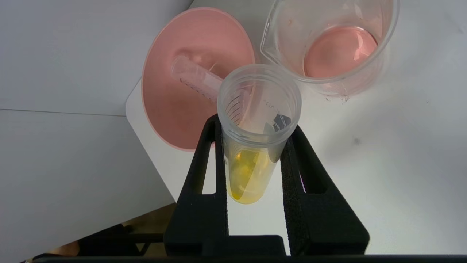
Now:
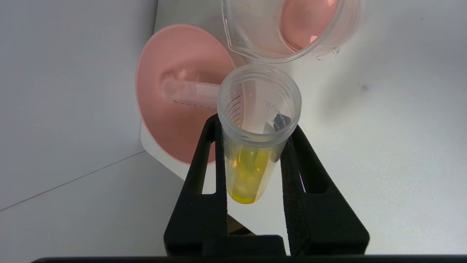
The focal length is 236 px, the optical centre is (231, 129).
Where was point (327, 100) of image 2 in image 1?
[319, 139]
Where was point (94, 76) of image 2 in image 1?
[112, 22]
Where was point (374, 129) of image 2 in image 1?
[350, 182]
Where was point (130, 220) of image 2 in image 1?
[78, 178]
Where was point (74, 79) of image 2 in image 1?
[93, 16]
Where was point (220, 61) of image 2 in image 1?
[238, 62]
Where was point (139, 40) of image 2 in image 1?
[170, 10]
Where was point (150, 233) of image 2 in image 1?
[91, 200]
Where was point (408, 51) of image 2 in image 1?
[405, 124]
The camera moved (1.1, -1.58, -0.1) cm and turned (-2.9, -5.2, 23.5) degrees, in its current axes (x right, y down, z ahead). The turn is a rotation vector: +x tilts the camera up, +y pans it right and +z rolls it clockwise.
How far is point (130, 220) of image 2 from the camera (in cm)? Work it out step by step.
Match in image 1: (78, 178)
Lens distortion: small
With the camera's turn undone = (78, 178) rotated by (2.9, 5.2, -23.5) degrees = (135, 213)
Disparity in y = 213 − 220 = -7 px, too small to triangulate
Depth ≈ 49.6 cm
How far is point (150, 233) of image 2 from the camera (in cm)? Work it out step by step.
Match in image 1: (91, 200)
Lens distortion: small
With the camera's turn undone = (91, 200) rotated by (2.9, 5.2, -23.5) degrees = (155, 227)
Disparity in y = 227 − 233 = -6 px, too small to triangulate
Depth ≈ 60.4 cm
